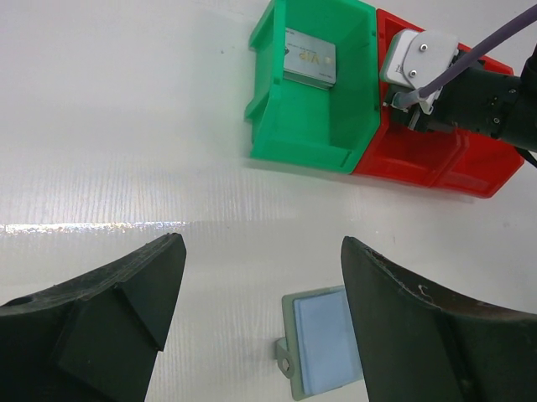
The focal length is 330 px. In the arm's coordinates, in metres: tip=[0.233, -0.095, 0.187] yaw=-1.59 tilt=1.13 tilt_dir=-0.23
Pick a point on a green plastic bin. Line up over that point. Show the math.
Green plastic bin: at (306, 126)
Spot straight below the gripper: (192, 254)
Offset right in the picture: about 0.121 m
Offset up in the picture: about 0.150 m
Picture right, in the arm's axes = (cos(yaw), sin(yaw)) = (cos(-1.59), sin(-1.59)) = (-0.019, -1.000)
Picture up, in the arm's axes = (-sin(yaw), cos(yaw)) = (1.000, -0.019)
Move = offset right * picture right + offset up * picture up = 0.121 * (-0.019, -1.000) + 0.150 * (1.000, -0.019) = (0.148, -0.124) m
New position = tip + move = (0.233, -0.095) + (0.148, -0.124) = (0.381, -0.219) m
Length of the move = sqrt(0.148^2 + (-0.124)^2) = 0.193 m
Lined up before moving (within 0.02 m)? 0.193 >= 0.02, so no
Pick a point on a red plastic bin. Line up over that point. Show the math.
Red plastic bin: at (451, 161)
Spot straight below the gripper: (192, 254)
Offset right in the picture: about 0.283 m
Offset up in the picture: about 0.112 m
Picture right, in the arm's axes = (cos(yaw), sin(yaw)) = (cos(-1.59), sin(-1.59)) = (-0.019, -1.000)
Picture up, in the arm's axes = (-sin(yaw), cos(yaw)) = (1.000, -0.019)
Move = offset right * picture right + offset up * picture up = 0.283 * (-0.019, -1.000) + 0.112 * (1.000, -0.019) = (0.107, -0.285) m
New position = tip + move = (0.233, -0.095) + (0.107, -0.285) = (0.340, -0.380) m
Length of the move = sqrt(0.107^2 + (-0.285)^2) = 0.304 m
Lined up before moving (within 0.02 m)? 0.304 >= 0.02, so no
